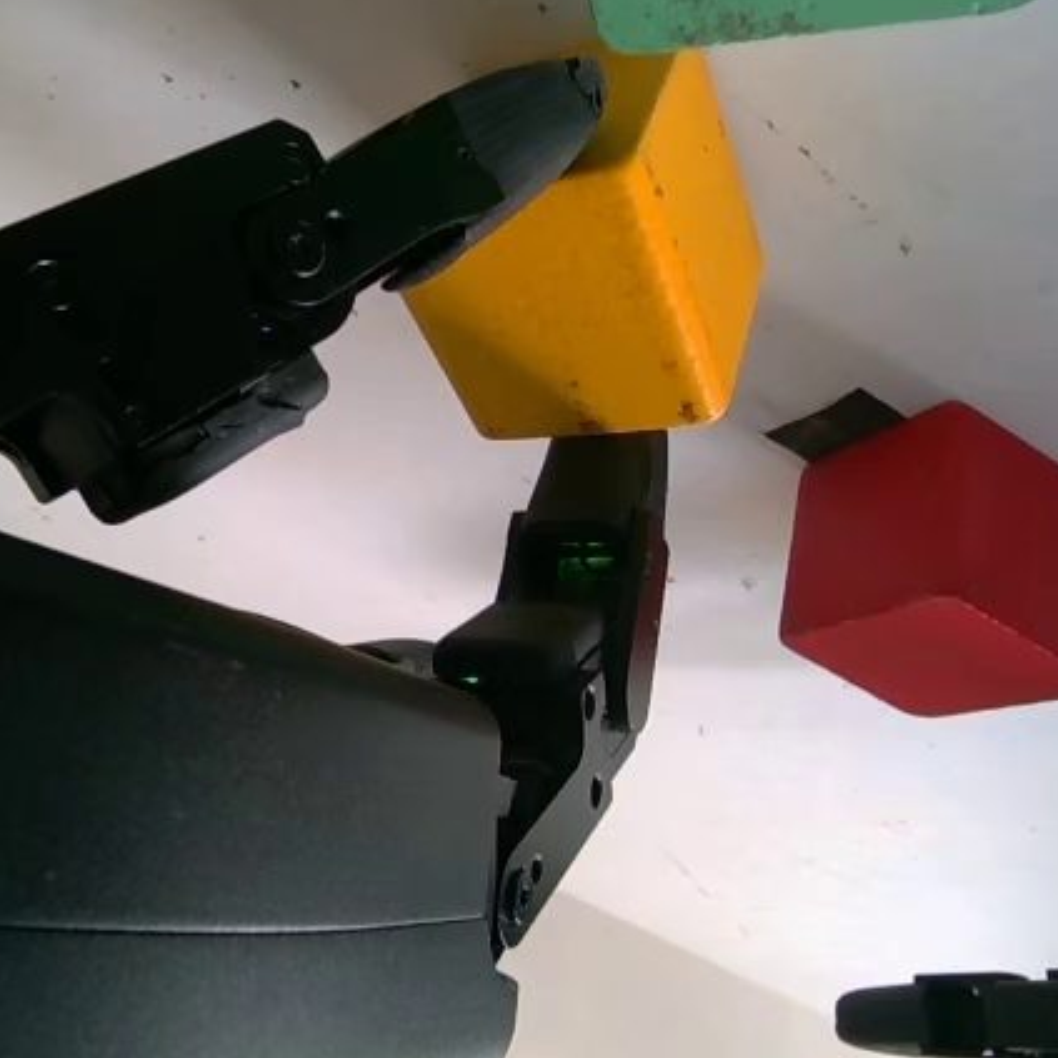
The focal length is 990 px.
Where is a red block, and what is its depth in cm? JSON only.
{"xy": [944, 571], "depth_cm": 19.1}
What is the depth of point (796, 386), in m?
0.223
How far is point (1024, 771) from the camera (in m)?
0.348
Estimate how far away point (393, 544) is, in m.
0.363
